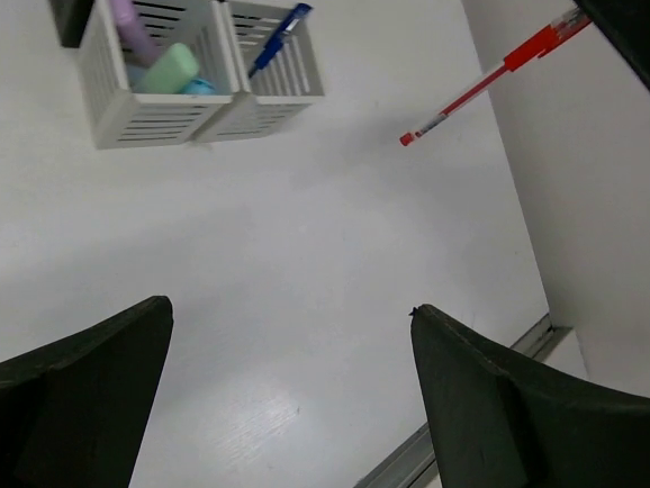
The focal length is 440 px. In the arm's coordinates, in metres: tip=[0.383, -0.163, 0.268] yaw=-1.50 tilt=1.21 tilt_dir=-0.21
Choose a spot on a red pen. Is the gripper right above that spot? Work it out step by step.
Red pen: at (575, 19)
Spot straight below the gripper: (112, 337)
Error right in the picture ~ 0.163 m
Error up in the picture ~ 0.172 m
Picture right, in the arm's axes = (cos(yaw), sin(yaw)) = (cos(-1.50), sin(-1.50)) = (0.071, -0.997)
Picture up, in the arm's axes = (-sin(yaw), cos(yaw)) = (0.997, 0.071)
Move = error right * picture right + error up * picture up = 0.163 * (0.071, -0.997) + 0.172 * (0.997, 0.071) = (0.183, -0.150) m
New position = tip + move = (0.383, -0.163) + (0.183, -0.150) = (0.566, -0.313) m
Length of the move = sqrt(0.183**2 + (-0.150)**2) = 0.237 m
Lined up (within 0.02 m)? 0.237 >= 0.02, so no
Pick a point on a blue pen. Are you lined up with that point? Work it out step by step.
Blue pen: at (273, 46)
Spot straight below the gripper: (112, 337)
Error right in the picture ~ 0.080 m
Error up in the picture ~ 0.241 m
Picture right, in the arm's axes = (cos(yaw), sin(yaw)) = (cos(-1.50), sin(-1.50)) = (0.071, -0.997)
Picture up, in the arm's axes = (-sin(yaw), cos(yaw)) = (0.997, 0.071)
Move = error right * picture right + error up * picture up = 0.080 * (0.071, -0.997) + 0.241 * (0.997, 0.071) = (0.246, -0.063) m
New position = tip + move = (0.383, -0.163) + (0.246, -0.063) = (0.629, -0.226) m
Length of the move = sqrt(0.246**2 + (-0.063)**2) = 0.254 m
Lined up (within 0.02 m)? 0.254 >= 0.02, so no
